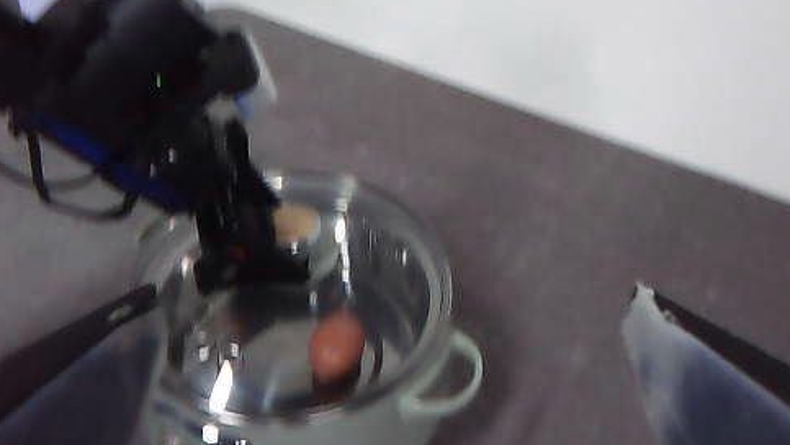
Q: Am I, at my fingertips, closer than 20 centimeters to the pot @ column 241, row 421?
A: No.
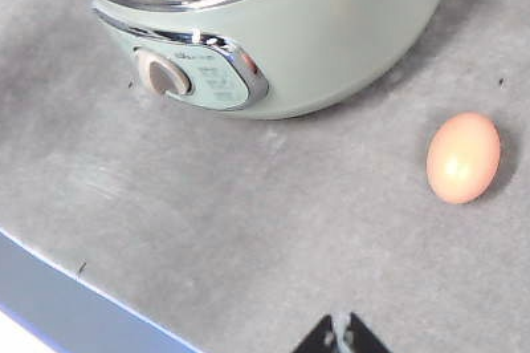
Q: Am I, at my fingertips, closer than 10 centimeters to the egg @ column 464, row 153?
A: No.
